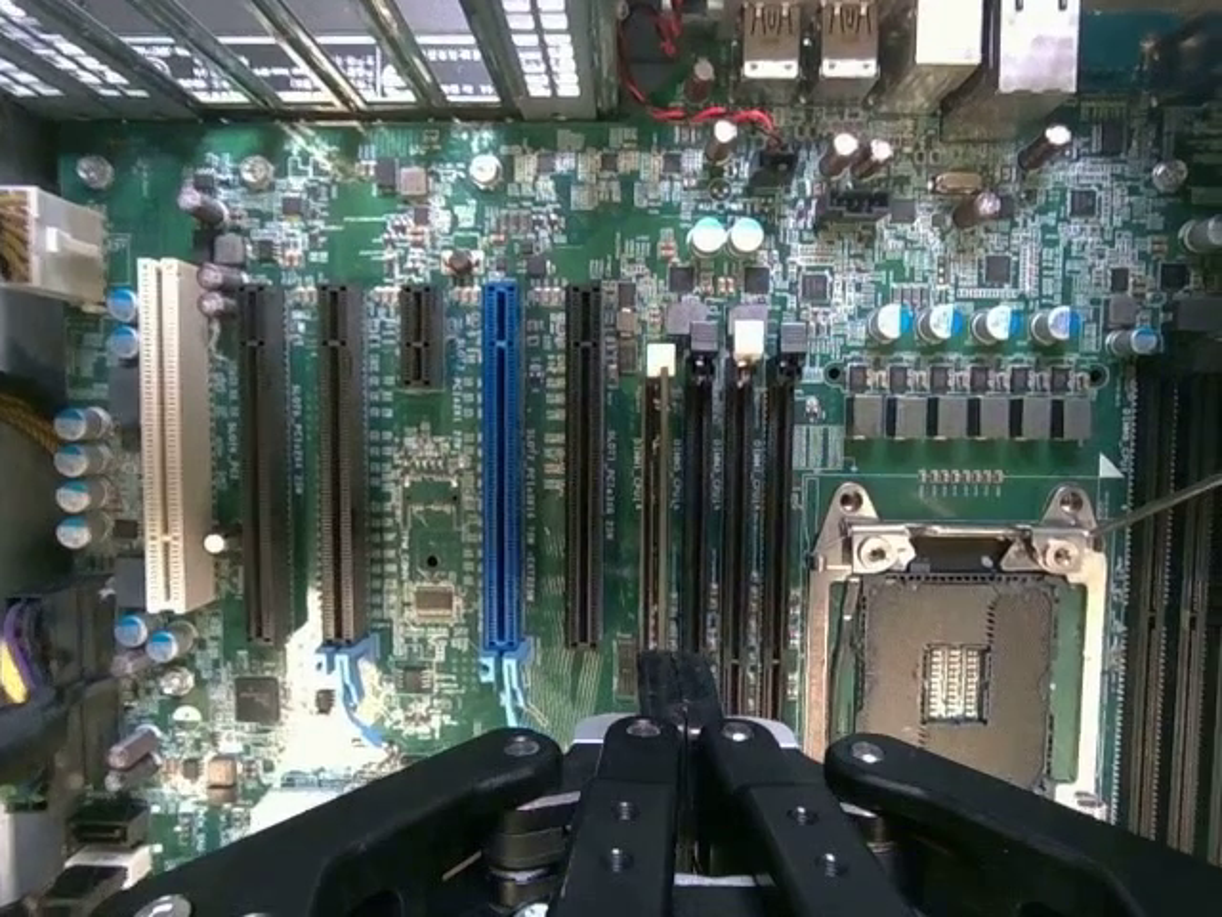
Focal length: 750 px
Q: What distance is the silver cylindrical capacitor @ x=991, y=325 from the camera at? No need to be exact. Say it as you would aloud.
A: One hundred eighty-one millimetres.
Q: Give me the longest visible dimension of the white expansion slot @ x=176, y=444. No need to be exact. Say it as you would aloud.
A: Eighty-four millimetres.
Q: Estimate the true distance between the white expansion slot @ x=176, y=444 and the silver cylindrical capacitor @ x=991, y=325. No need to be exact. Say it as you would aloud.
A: One hundred ninety-eight millimetres.
